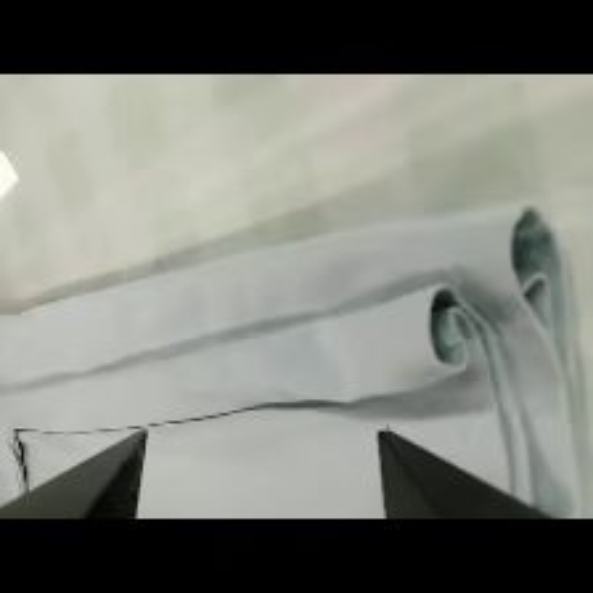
camera depth of point x=387, y=252 - 22 cm
camera-to-point x=469, y=401 distance - 22 cm
closest between point x=549, y=279 and point x=295, y=493 - point x=549, y=279
measured depth of point x=390, y=154 - 21 cm
direct distance point x=263, y=440–point x=549, y=279 - 17 cm
